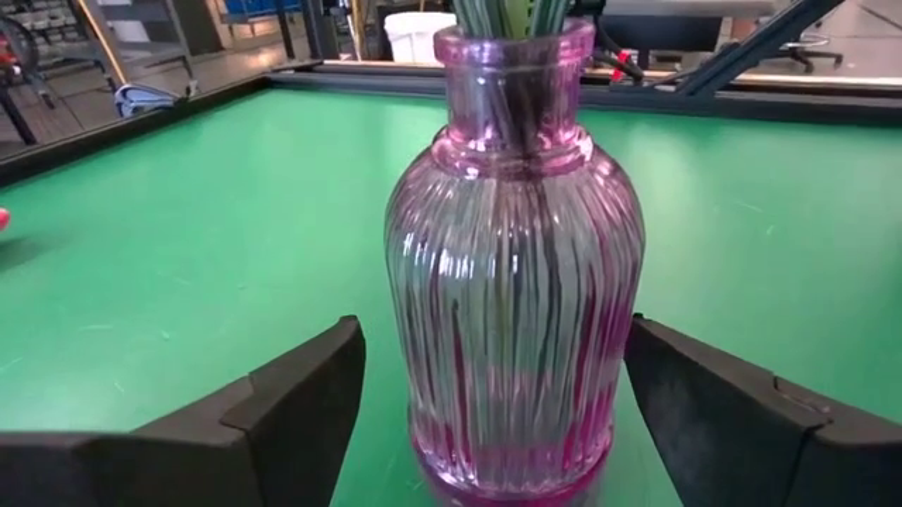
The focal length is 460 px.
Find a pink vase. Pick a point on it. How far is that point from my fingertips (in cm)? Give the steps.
Where the fingertips would meet: at (497, 337), depth ≈ 11.0 cm
Pink vase: at (515, 233), depth ≈ 8.0 cm
Ahead = object depth - fingertip depth = 8.0 - 11.0 = -3.0 cm
Right of the fingertips ≈ 0.0 cm
Down from the fingertips ≈ -2.3 cm
Total distance = sqrt(ahead^2 + right^2 + down^2) = sqrt((-3.0)^2 + 0.0^2 + (-2.3)^2) = 3.8 cm
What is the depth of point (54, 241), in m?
0.288
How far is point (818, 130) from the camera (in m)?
0.378
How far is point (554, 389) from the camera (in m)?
0.094
